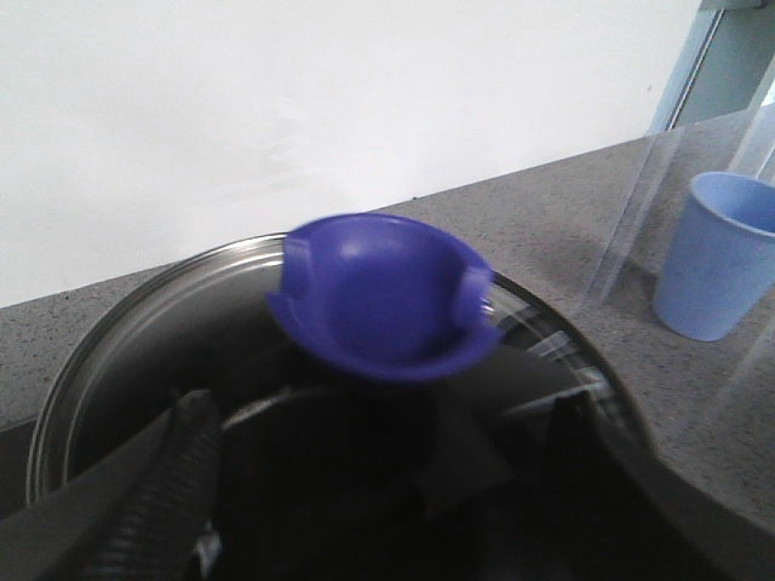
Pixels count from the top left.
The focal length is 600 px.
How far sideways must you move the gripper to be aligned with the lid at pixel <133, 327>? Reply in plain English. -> Just about 0.081 meters left.
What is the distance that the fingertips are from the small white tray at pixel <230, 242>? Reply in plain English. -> I don't see the small white tray anywhere in the frame.
